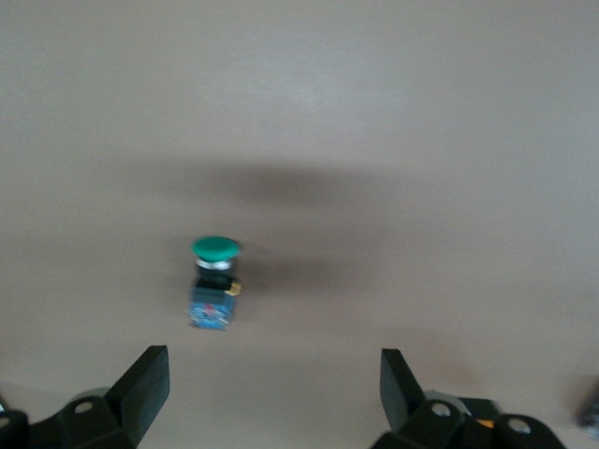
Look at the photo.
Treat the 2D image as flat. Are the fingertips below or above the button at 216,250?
The fingertips appear below the button at 216,250 in the 2D image.

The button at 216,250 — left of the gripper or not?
Yes

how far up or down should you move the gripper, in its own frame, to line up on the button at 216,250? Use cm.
For the arm to point straight at the button at 216,250, its up/down shift in the gripper's own frame is 2.2 cm up.

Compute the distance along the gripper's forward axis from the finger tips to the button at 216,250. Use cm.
In the pointing direction, the distance still to close between the jaws and the button at 216,250 is 15.0 cm.

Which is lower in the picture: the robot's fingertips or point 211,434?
Point 211,434 is lower in the picture.

